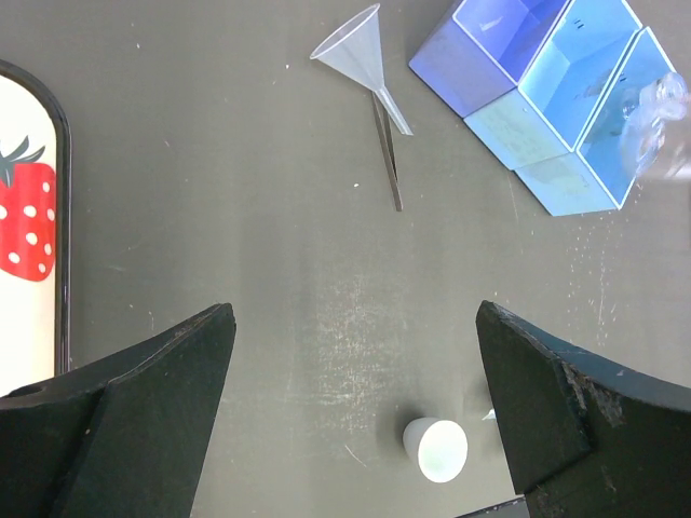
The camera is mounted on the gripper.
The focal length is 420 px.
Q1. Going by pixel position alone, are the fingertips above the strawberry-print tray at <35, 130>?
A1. No.

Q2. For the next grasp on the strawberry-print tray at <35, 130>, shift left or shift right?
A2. Left, no doubt.

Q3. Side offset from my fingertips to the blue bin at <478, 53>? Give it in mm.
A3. 95 mm right, approximately.

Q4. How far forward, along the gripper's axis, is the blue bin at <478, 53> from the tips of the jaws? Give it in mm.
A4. 249 mm along the approach axis.

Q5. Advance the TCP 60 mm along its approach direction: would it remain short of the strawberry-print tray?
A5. yes

